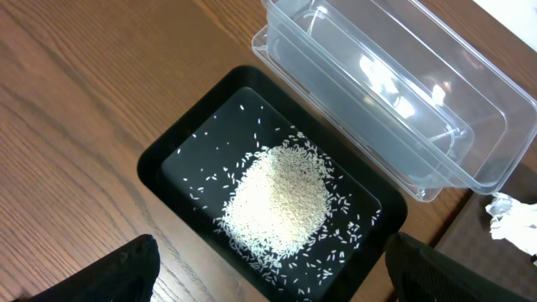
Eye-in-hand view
- What translation, in millimeters, carries the fingertip point onto the white tissue? Express it along the camera axes: x right, y down, z forward.
= (307, 56, 244)
